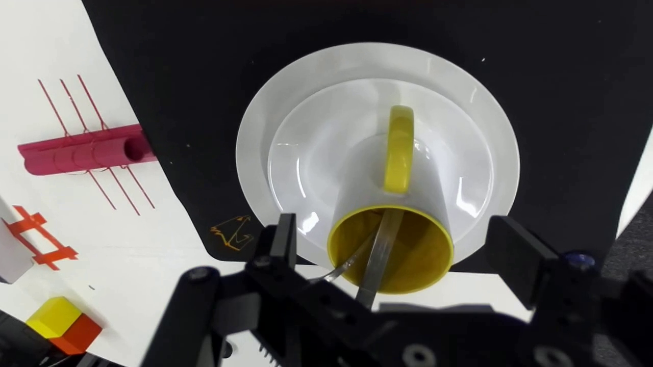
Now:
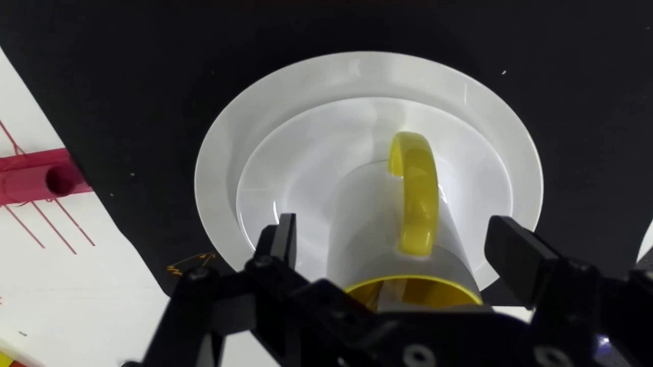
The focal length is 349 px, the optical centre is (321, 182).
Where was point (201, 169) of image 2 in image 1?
[241, 138]
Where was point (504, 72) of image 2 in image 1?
[484, 59]
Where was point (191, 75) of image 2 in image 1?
[236, 64]
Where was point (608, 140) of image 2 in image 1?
[578, 117]
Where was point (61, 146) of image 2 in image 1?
[136, 122]
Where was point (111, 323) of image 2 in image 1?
[162, 280]
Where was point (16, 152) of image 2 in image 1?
[102, 127]
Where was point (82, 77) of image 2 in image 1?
[156, 66]
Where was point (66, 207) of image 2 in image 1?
[134, 174]
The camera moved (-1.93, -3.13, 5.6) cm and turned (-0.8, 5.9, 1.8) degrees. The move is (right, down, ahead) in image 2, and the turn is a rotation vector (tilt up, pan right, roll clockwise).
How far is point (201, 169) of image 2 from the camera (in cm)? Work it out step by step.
Same point in image 1: (241, 138)
Lens distortion: small
With the camera's turn undone = (241, 138) rotated by (0.8, -5.9, -1.8) degrees = (200, 135)
Disparity in y = 135 − 169 = -34 px
Pixels from centre = 135 − 182 = -47 px
Depth = (focal length × move down − pixels from centre × move ahead) / disparity = (349 × (-3.13) − (-47) × 5.6) / (-34) = (-1092.37 − (-263.2)) / (-34) = -829.17 / (-34) = 24.4 cm
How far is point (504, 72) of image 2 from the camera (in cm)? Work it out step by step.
Same point in image 1: (484, 59)
Lens distortion: small
With the camera's turn undone = (484, 59) rotated by (0.8, -5.9, -1.8) degrees = (439, 54)
Disparity in x = 439 − 504 = -65 px
Pixels from centre = 439 − 321 = 118 px
Depth = (focal length × move right − pixels from centre × move ahead) / disparity = (349 × (-1.93) − 118 × 5.6) / (-65) = (-673.57 − 660.8) / (-65) = -1334.37 / (-65) = 20.5 cm
